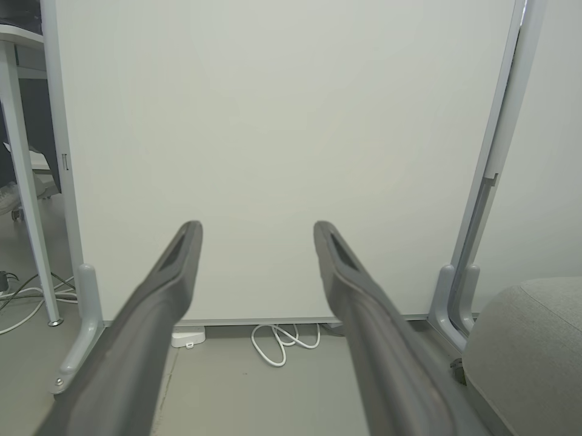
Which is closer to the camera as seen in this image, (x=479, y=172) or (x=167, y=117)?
(x=167, y=117)

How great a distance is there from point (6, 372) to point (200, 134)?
0.75 metres

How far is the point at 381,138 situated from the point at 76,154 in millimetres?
687

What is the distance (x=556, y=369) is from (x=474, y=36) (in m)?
0.66

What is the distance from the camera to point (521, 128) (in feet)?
2.47

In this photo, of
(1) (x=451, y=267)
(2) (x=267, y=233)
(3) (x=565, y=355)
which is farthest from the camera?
(1) (x=451, y=267)

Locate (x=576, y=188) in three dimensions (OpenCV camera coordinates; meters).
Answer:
(0.784, -0.081, 0.841)

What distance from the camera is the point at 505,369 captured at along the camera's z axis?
21.93 inches

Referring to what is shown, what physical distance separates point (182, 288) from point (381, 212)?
0.74 metres

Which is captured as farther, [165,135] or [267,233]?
[267,233]

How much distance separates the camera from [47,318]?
834mm

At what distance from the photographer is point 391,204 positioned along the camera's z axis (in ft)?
2.52

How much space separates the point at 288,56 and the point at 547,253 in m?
0.93

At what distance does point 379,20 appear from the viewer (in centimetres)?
61.5

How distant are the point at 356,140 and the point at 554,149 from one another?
536 millimetres

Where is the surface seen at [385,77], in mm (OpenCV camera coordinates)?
(208, -311, 656)

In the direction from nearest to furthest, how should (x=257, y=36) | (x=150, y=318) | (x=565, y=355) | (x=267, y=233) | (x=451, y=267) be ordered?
(x=150, y=318), (x=565, y=355), (x=257, y=36), (x=267, y=233), (x=451, y=267)

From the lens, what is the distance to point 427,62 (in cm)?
66.0

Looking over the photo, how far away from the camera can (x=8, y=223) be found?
1460mm

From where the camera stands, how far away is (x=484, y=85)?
700 mm

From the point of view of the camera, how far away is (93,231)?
66.2cm

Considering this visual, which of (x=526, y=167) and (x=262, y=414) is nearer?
(x=262, y=414)

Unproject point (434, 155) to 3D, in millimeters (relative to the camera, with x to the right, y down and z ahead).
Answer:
(350, -152, 741)
